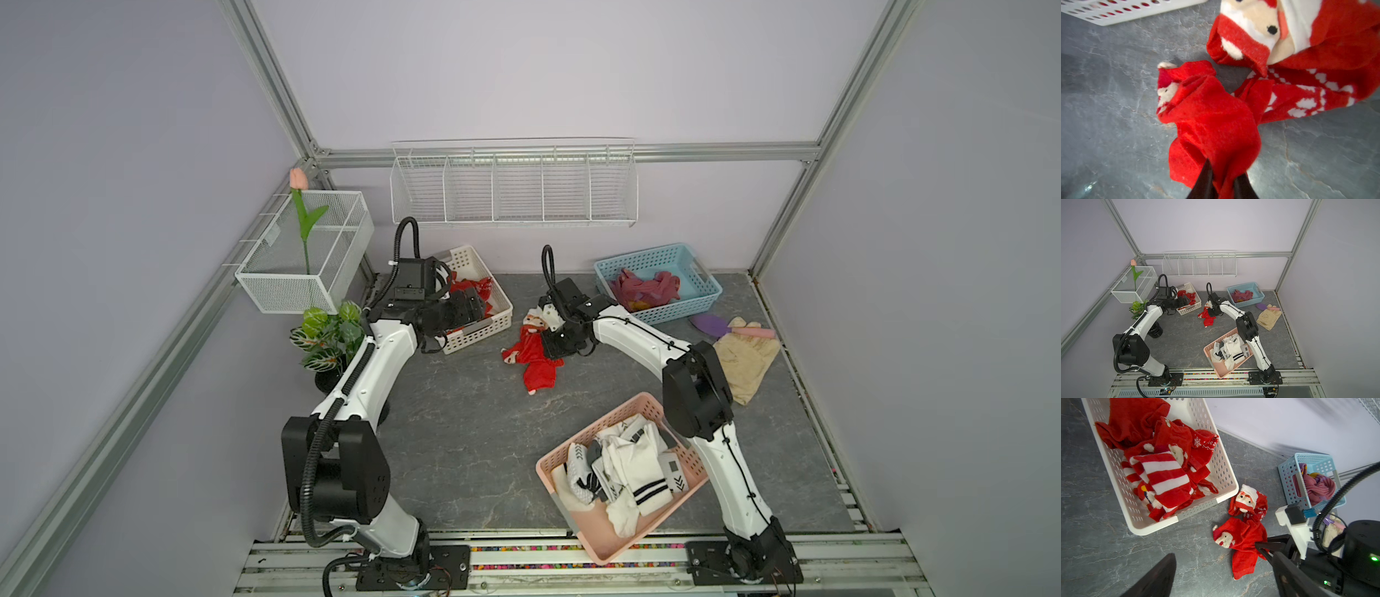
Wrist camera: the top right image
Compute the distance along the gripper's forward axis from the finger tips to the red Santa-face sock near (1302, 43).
24 mm.
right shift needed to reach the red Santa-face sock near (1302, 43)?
Yes.
